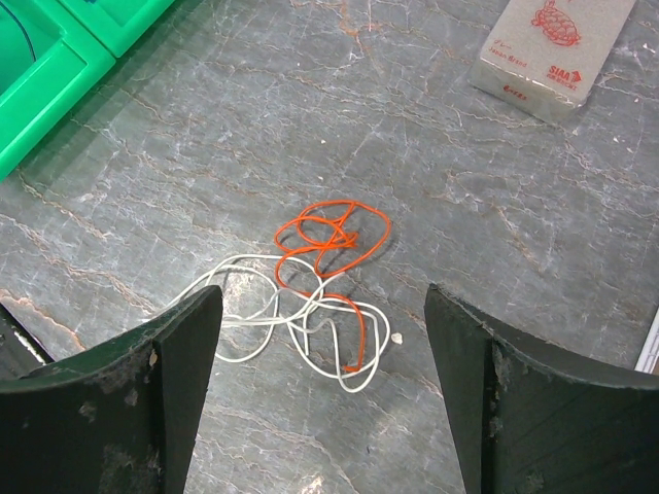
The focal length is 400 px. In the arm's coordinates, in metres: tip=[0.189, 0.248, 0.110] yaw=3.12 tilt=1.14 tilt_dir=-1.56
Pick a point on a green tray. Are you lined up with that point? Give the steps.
Green tray: pixel (39, 90)
Going straight down, the gripper lands at: (332, 318)
Gap right in the image: about -0.175 m
Gap up in the image: about 0.136 m
Image right, in the arm's axes = (cos(yaw), sin(yaw)) = (cos(3.12), sin(3.12)) = (-1.000, 0.022)
Image up, in the arm's axes = (-sin(yaw), cos(yaw)) = (-0.022, -1.000)
Move = gap right * image right + gap up * image up = -0.175 * (-1.000, 0.022) + 0.136 * (-0.022, -1.000) = (0.172, -0.140) m
Goal = tip + move = (0.189, 0.248) + (0.172, -0.140) = (0.361, 0.108) m
Distance to move = sqrt(0.172^2 + (-0.140)^2) = 0.222 m
Lined up (within 0.02 m)? 0.222 >= 0.02, so no
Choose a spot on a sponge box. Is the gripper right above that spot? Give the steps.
Sponge box: pixel (546, 50)
Going straight down, the gripper lands at: (332, 318)
Gap right in the image: about 0.135 m
Gap up in the image: about 0.157 m
Image right, in the arm's axes = (cos(yaw), sin(yaw)) = (cos(3.12), sin(3.12)) = (-1.000, 0.022)
Image up, in the arm's axes = (-sin(yaw), cos(yaw)) = (-0.022, -1.000)
Move = gap right * image right + gap up * image up = 0.135 * (-1.000, 0.022) + 0.157 * (-0.022, -1.000) = (-0.138, -0.154) m
Goal = tip + move = (0.189, 0.248) + (-0.138, -0.154) = (0.051, 0.094) m
Distance to move = sqrt((-0.138)^2 + (-0.154)^2) = 0.207 m
Lined up (within 0.02 m)? 0.207 >= 0.02, so no
